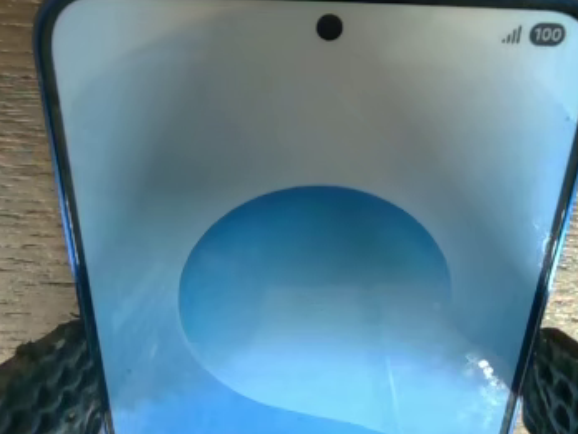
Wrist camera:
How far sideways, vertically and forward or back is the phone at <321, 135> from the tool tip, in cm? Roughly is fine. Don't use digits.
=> zero centimetres to the right, then four centimetres up, then zero centimetres back
